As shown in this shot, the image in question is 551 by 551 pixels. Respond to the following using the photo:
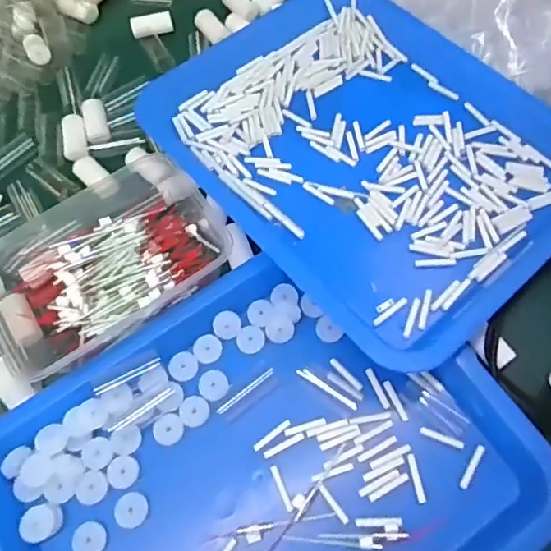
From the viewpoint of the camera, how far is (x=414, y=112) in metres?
0.480

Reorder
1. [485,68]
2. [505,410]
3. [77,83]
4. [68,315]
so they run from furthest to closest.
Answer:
[77,83] > [485,68] > [68,315] > [505,410]

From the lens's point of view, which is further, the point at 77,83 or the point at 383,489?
the point at 77,83

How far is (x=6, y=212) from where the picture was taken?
0.494 meters

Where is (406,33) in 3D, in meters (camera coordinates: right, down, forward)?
(0.124, -0.229, 0.504)

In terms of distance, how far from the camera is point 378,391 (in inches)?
16.16

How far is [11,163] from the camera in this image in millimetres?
511

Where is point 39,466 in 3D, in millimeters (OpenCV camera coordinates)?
(-160, 128, 405)

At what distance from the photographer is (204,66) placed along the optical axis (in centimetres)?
50.8

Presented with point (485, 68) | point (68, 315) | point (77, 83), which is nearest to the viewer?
point (68, 315)

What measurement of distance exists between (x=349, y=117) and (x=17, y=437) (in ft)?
1.165

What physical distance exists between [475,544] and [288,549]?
121 millimetres

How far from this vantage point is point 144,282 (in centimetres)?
42.8

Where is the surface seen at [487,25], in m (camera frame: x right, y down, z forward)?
(0.187, -0.221, 0.466)

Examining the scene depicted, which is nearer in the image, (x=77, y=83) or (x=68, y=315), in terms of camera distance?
(x=68, y=315)

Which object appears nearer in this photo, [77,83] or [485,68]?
[485,68]

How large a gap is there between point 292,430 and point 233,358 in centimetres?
6.8

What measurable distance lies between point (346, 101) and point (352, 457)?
0.969 feet

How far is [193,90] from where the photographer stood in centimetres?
49.8

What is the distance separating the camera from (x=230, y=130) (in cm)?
47.9

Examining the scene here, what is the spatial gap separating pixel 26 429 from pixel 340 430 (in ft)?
0.718

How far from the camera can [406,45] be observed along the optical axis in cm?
50.5

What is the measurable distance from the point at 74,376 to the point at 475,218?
32.4 cm
